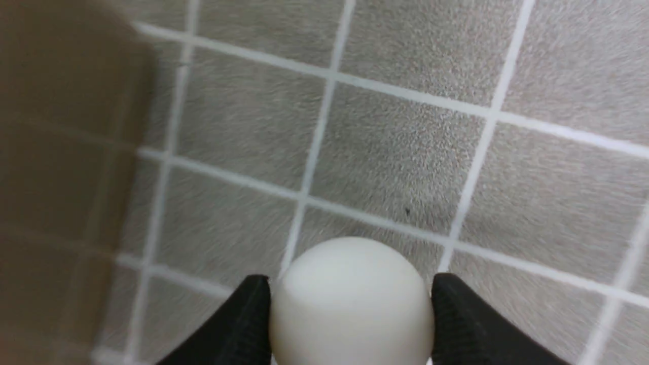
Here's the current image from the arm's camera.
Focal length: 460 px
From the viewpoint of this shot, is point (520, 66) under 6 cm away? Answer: no
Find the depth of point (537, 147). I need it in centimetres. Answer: 12.9
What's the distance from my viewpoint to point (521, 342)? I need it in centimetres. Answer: 8.2
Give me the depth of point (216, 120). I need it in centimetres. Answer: 14.8
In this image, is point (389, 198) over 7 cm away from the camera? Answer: yes
